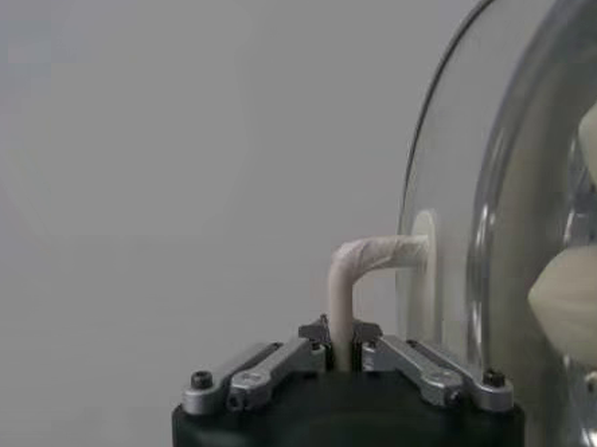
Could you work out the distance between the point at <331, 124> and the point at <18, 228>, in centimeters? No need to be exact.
Going straight from the point at <331, 124> to the point at <18, 228> covers 38 centimeters.

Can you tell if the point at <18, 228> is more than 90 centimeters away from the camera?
No

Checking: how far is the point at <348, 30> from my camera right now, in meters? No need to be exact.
The estimated depth of the point at <348, 30> from the camera is 0.51 meters.

